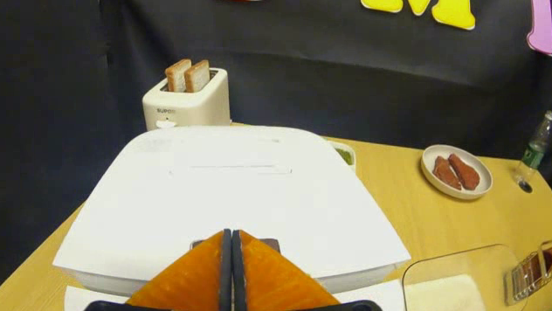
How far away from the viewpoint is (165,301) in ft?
0.27

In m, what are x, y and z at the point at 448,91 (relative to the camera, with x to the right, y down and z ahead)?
(0.476, -0.176, 0.637)

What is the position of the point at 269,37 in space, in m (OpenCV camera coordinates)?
(-0.010, -0.321, 0.614)

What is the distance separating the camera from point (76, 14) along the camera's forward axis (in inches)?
18.95

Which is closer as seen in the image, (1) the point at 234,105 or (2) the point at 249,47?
(2) the point at 249,47

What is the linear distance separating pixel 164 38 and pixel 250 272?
0.71 meters

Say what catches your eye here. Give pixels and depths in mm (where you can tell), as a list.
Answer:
- white rice cooker [226, 200]
- toaster [188, 100]: 440 mm

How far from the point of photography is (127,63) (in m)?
0.67

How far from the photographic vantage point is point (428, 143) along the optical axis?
29.08 inches

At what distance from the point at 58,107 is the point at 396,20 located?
35.46 inches

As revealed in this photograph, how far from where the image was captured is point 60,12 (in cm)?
43.9

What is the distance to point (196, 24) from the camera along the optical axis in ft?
1.97

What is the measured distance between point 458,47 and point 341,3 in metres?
0.35

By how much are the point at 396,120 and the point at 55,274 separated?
82.9 centimetres

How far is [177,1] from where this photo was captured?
1.857 feet

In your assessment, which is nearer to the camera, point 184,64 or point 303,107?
point 184,64

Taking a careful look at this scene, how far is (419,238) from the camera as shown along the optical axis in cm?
39.8

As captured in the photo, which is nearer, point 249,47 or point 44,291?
point 44,291
